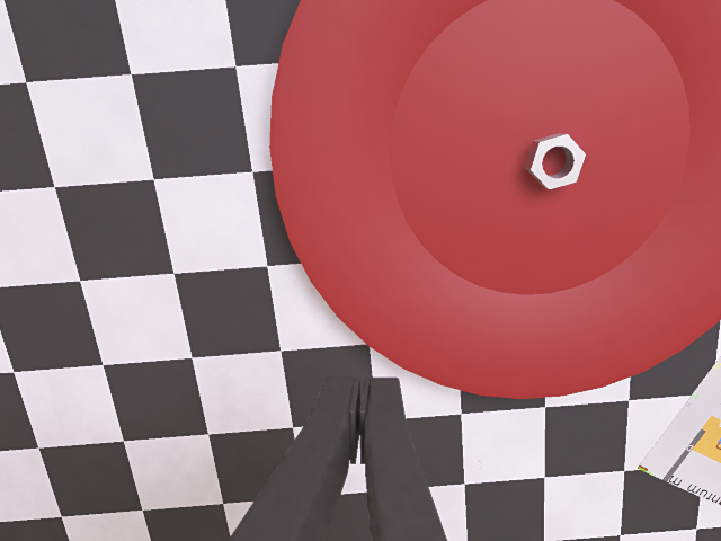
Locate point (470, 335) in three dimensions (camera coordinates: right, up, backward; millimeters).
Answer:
(49, -29, -229)

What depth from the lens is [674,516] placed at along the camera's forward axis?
0.265 meters

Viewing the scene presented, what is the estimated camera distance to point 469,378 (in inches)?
9.12

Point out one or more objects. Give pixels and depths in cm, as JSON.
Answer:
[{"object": "nut", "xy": [568, 168], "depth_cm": 20.6}, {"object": "plate", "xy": [512, 253], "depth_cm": 22.4}]

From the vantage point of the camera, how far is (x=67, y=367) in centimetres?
25.5

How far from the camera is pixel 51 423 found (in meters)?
0.265

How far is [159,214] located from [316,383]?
10.2 cm

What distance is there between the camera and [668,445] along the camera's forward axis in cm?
25.3

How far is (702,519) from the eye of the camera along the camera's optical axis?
26.5 cm

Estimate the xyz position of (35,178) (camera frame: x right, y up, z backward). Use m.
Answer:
(-0.133, 0.038, -0.230)

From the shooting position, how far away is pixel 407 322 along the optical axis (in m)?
0.227

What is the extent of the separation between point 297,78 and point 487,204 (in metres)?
0.090

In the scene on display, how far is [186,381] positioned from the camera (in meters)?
0.255

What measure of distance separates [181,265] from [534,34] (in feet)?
0.572

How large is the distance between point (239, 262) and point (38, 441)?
13.7 centimetres
